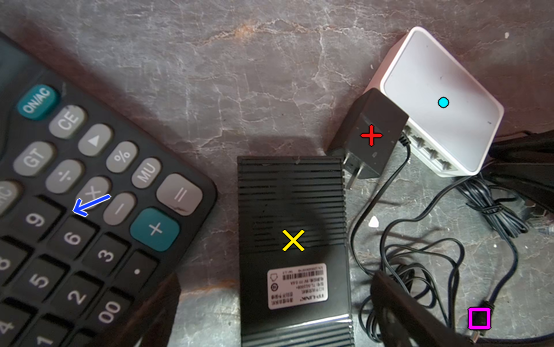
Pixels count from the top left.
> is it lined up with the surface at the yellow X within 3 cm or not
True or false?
True
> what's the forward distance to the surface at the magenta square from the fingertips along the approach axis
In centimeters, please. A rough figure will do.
3
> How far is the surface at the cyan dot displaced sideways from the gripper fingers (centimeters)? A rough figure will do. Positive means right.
+13
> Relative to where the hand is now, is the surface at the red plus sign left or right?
right
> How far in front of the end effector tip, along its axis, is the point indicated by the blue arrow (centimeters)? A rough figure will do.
2
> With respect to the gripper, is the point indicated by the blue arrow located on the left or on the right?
left
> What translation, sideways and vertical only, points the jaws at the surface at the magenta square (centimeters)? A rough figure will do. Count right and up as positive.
[+17, -9]
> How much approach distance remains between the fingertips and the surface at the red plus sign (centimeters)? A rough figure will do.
7
